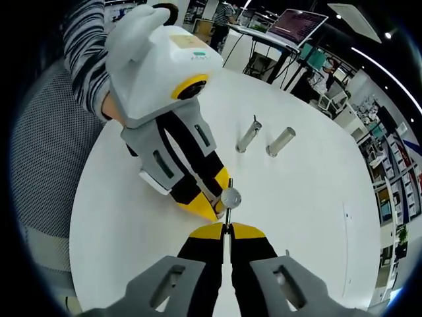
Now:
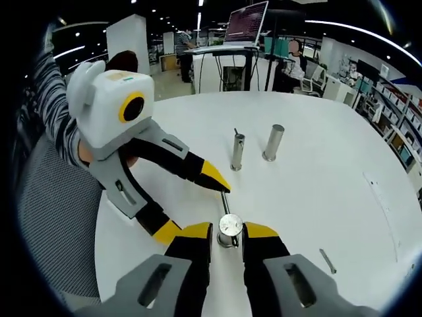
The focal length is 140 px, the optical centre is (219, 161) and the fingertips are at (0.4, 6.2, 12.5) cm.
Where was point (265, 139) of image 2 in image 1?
[273, 135]
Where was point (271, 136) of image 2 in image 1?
[281, 135]
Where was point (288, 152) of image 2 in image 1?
[289, 156]
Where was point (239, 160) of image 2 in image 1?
[246, 144]
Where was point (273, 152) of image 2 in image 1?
[277, 150]
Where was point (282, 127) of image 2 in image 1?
[294, 132]
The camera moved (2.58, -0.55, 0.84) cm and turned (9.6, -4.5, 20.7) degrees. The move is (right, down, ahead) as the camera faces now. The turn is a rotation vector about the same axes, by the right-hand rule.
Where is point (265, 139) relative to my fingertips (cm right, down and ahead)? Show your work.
Same point in image 1: (273, 135)
Lens distortion: too large to triangulate
Depth by eye: about 27.5 cm
Right of the camera: about 9.4 cm
Down from the camera: about -4.6 cm
From the fingertips = (right, down, depth) - fingertips = (9.4, -4.6, 27.5) - (0.4, 6.2, 12.5) = (9.0, -10.8, 15.0) cm
If I closed now, would that point be between the fingertips? no
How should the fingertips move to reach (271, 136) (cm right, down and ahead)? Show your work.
Same point in image 1: (281, 135)
Lens distortion: too large to triangulate
Depth by eye: about 20.6 cm
Right of the camera: about 8.0 cm
Down from the camera: about -3.9 cm
From the fingertips = (right, down, depth) - fingertips = (8.0, -3.9, 20.6) - (0.4, 6.2, 12.5) = (7.6, -10.1, 8.1) cm
If I closed now, would that point be between the fingertips? no
